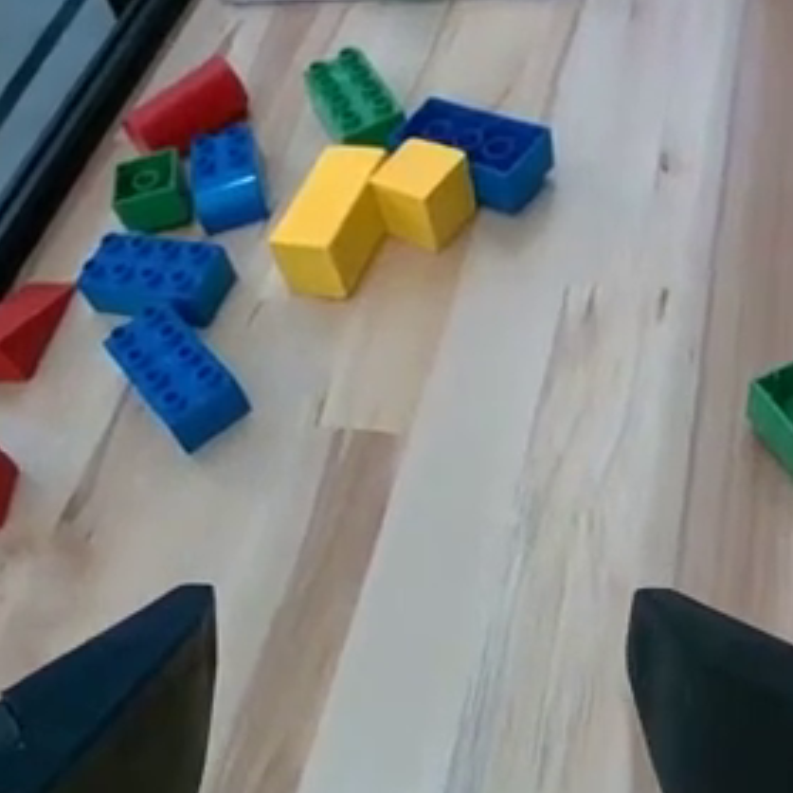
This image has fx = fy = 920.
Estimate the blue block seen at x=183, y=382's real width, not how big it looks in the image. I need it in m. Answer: 0.031 metres
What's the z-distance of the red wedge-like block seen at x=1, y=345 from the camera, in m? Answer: 0.395 metres
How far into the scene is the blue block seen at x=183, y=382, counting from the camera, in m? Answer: 0.357 metres
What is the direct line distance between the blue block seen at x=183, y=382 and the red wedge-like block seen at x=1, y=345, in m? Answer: 0.095 metres
